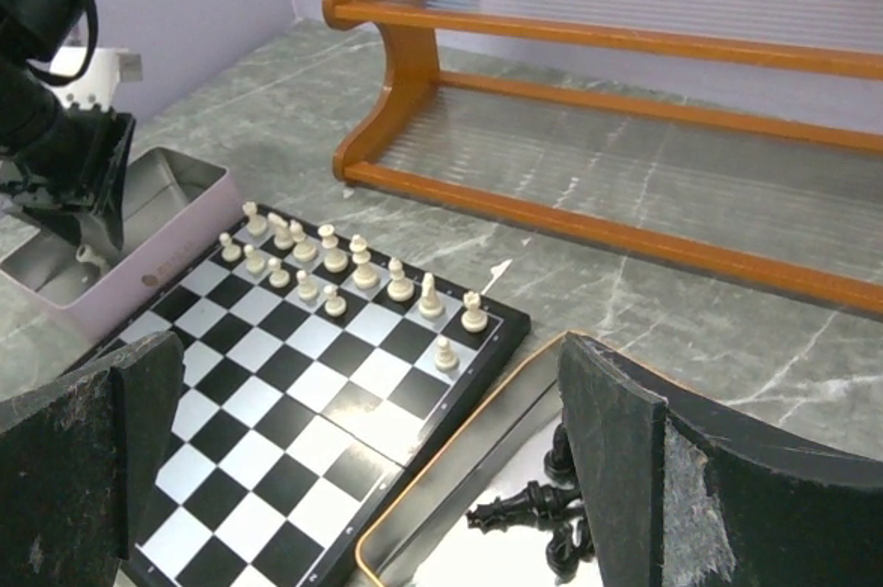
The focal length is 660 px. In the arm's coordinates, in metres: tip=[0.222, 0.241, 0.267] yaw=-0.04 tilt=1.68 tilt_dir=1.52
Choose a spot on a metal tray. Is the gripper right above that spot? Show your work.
Metal tray: pixel (463, 581)
Going straight down, the gripper lands: below the picture
Gap right in the picture ≈ 0.000 m
Gap up in the picture ≈ 0.045 m
Picture right, in the arm's axes = (cos(yaw), sin(yaw)) = (cos(-0.04), sin(-0.04)) = (0.999, -0.040)
Picture up, in the arm's axes = (-sin(yaw), cos(yaw)) = (0.040, 0.999)
Move = gap right · picture right + gap up · picture up = 0.000 · (0.999, -0.040) + 0.045 · (0.040, 0.999) = (0.002, 0.045) m
Target = tip + move = (0.222, 0.241) + (0.002, 0.045) = (0.224, 0.286) m
Distance to move = √(0.002² + 0.045²) = 0.045 m
Lined up (within 0.02 m)? 0.045 ≥ 0.02, so no
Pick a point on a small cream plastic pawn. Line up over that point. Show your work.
Small cream plastic pawn: pixel (232, 252)
Going straight down, the gripper lands: below the picture
Gap right in the picture ≈ -0.174 m
Gap up in the picture ≈ 0.315 m
Picture right, in the arm's axes = (cos(yaw), sin(yaw)) = (cos(-0.04), sin(-0.04)) = (0.999, -0.040)
Picture up, in the arm's axes = (-sin(yaw), cos(yaw)) = (0.040, 0.999)
Move = gap right · picture right + gap up · picture up = -0.174 · (0.999, -0.040) + 0.315 · (0.040, 0.999) = (-0.161, 0.322) m
Target = tip + move = (0.222, 0.241) + (-0.161, 0.322) = (0.061, 0.563) m
Distance to move = √((-0.161)² + 0.322²) = 0.360 m
Lined up to begin with (within 0.02 m)? 0.360 ≥ 0.02, so no
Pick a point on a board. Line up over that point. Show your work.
Board: pixel (321, 408)
Going straight down, the gripper lands: below the picture
Gap right in the picture ≈ -0.084 m
Gap up in the picture ≈ 0.155 m
Picture right, in the arm's axes = (cos(yaw), sin(yaw)) = (cos(-0.04), sin(-0.04)) = (0.999, -0.040)
Picture up, in the arm's axes = (-sin(yaw), cos(yaw)) = (0.040, 0.999)
Move = gap right · picture right + gap up · picture up = -0.084 · (0.999, -0.040) + 0.155 · (0.040, 0.999) = (-0.078, 0.158) m
Target = tip + move = (0.222, 0.241) + (-0.078, 0.158) = (0.144, 0.399) m
Distance to move = √((-0.078)² + 0.158²) = 0.176 m
Lined up to begin with (within 0.02 m)? 0.176 ≥ 0.02, so no
